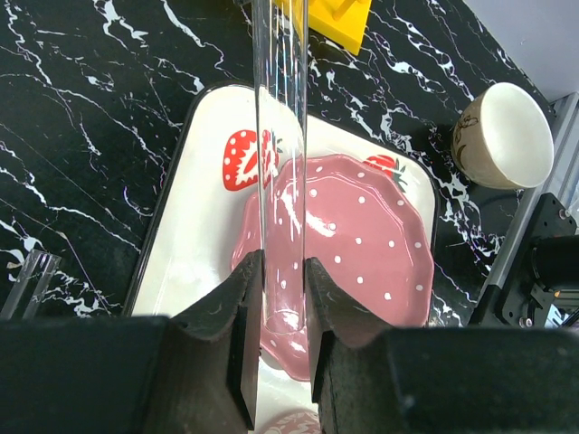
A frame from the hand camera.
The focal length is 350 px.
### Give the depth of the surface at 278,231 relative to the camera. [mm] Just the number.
135

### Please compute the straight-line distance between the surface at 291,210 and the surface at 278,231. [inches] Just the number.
0.4

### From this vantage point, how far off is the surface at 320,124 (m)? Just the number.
0.330

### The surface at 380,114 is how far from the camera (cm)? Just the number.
38.4

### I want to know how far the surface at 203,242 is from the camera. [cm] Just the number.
27.9

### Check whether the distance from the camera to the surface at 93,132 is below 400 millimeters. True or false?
True

